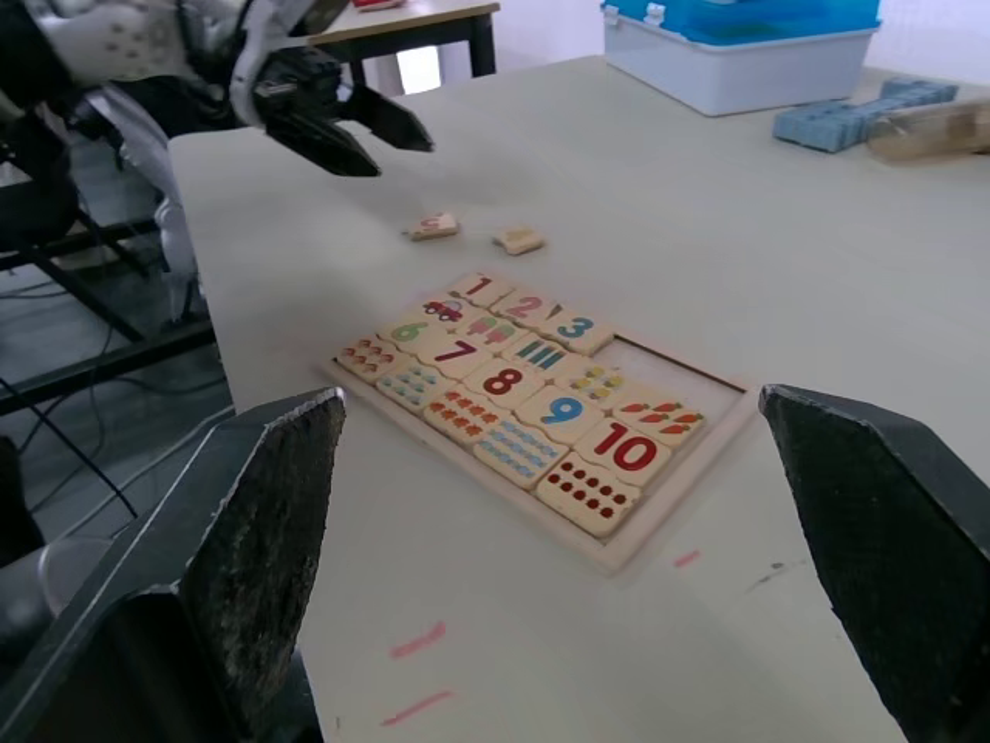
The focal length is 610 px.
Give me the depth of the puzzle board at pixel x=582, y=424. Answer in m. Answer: Approximately 0.274 metres.
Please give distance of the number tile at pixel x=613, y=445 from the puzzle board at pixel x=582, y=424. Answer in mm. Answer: Approximately 18 millimetres.
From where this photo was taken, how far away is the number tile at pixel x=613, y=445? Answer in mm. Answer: Approximately 262 millimetres.
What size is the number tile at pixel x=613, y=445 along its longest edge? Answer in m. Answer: Approximately 0.034 metres.
